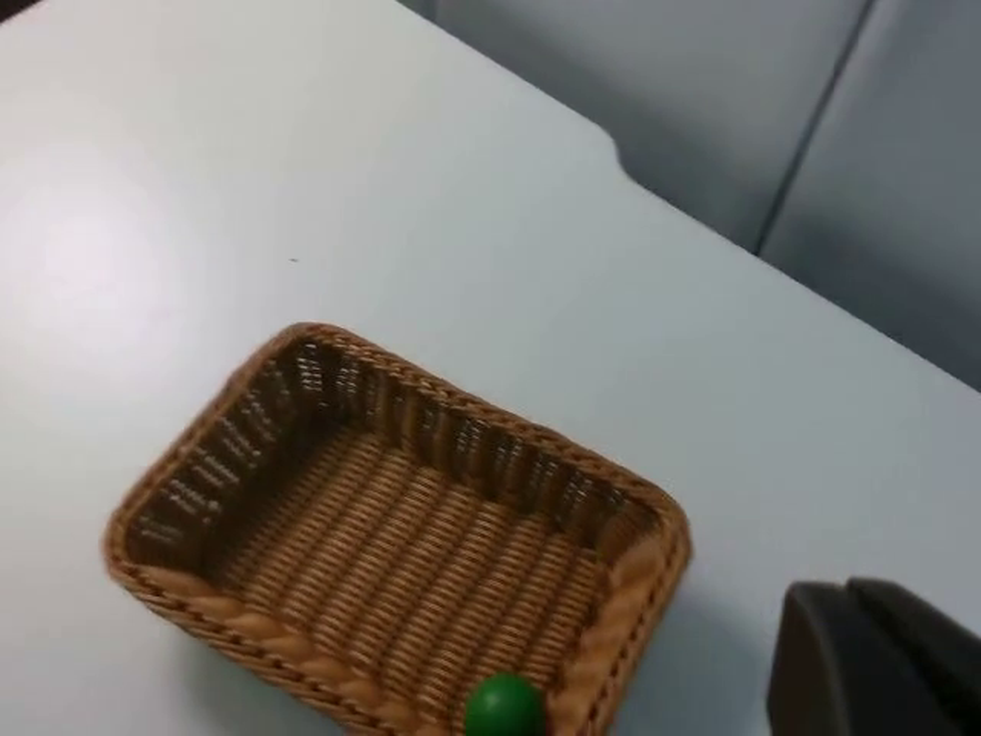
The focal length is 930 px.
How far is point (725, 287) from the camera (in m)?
0.70
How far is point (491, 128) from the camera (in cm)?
78.6
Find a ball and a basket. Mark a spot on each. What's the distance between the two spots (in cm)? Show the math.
Ball: at (503, 709), depth ≈ 50.6 cm
Basket: at (641, 580), depth ≈ 51.9 cm
Difference across the image ≈ 10.2 cm
Depth difference = 51.9 - 50.6 = 1.3 cm
Distance = √(difference across the image² + depth difference²) = √(10.2² + 1.3²) = 10.3 cm
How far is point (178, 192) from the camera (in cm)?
74.2
